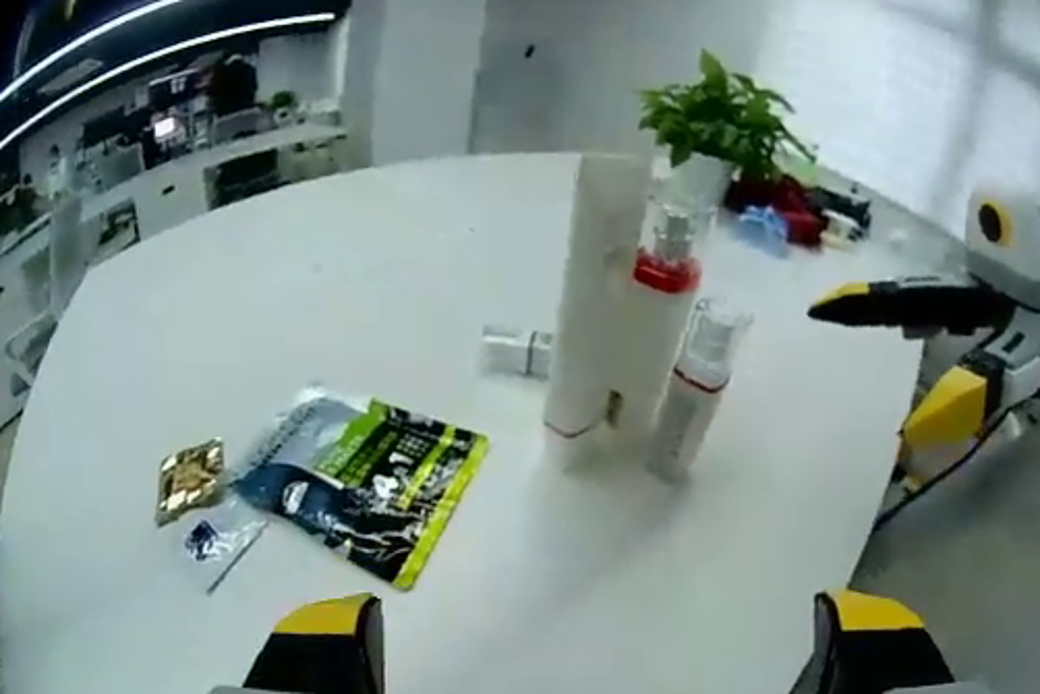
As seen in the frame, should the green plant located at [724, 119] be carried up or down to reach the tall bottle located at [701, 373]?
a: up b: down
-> b
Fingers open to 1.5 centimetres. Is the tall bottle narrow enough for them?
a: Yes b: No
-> b
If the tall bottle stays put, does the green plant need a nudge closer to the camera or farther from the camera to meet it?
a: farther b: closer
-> b
